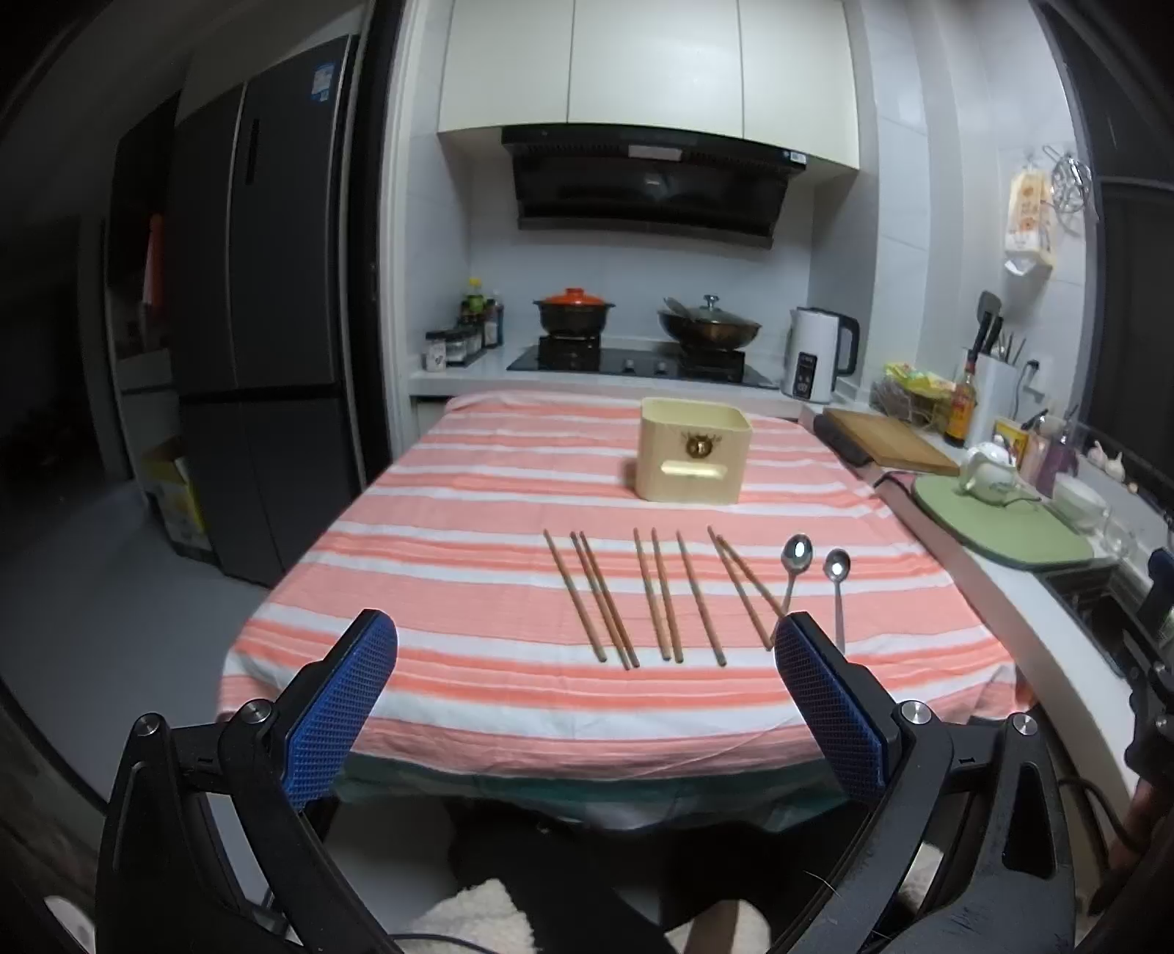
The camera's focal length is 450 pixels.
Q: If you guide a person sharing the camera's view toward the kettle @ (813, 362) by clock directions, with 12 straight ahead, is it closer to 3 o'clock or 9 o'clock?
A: 3 o'clock
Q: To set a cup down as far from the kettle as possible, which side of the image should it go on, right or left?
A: left
